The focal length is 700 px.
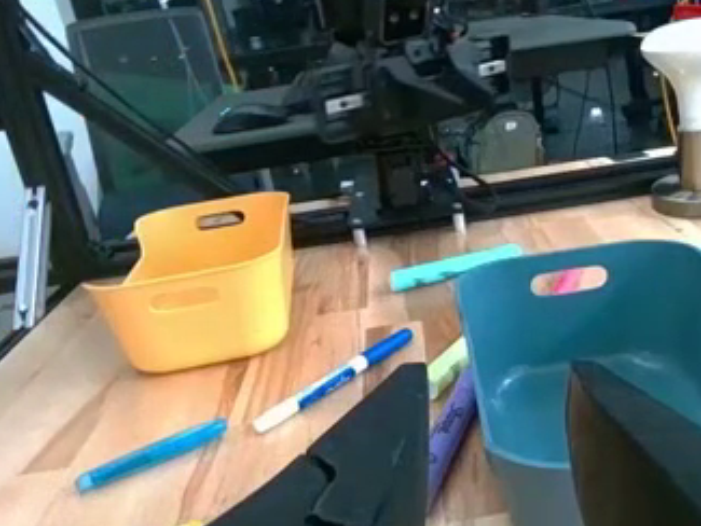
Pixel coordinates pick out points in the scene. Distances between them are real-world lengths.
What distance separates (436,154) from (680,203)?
25.5cm

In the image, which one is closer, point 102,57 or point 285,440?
point 285,440

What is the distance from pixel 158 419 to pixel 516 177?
52.4 cm

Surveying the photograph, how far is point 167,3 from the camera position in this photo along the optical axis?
361.1 cm

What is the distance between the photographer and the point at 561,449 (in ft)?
1.196

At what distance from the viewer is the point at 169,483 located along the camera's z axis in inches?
16.37

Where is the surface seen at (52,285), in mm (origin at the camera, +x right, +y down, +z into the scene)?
(-316, 25, 794)

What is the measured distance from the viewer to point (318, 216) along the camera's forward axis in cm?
80.5

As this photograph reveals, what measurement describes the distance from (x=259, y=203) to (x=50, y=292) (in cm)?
26.6

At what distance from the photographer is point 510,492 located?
26.2 centimetres

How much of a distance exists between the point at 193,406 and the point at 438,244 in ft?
1.027

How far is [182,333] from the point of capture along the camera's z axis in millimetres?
526

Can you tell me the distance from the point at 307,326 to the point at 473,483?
25.3 centimetres

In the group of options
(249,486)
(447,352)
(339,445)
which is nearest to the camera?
(339,445)

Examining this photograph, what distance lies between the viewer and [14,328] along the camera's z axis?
698mm

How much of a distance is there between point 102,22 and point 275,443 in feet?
8.969

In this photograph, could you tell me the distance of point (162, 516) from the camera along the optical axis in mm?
390

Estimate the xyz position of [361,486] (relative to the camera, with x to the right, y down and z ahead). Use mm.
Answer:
(1, 22, 68)

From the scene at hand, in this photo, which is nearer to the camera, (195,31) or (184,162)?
(184,162)

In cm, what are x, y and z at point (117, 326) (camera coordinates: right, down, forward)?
(-16.6, 4.6, 52.8)

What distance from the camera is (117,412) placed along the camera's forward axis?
50.8 cm

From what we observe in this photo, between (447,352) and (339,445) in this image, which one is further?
(447,352)

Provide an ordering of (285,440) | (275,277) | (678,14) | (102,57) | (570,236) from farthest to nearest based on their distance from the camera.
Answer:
(102,57)
(678,14)
(570,236)
(275,277)
(285,440)
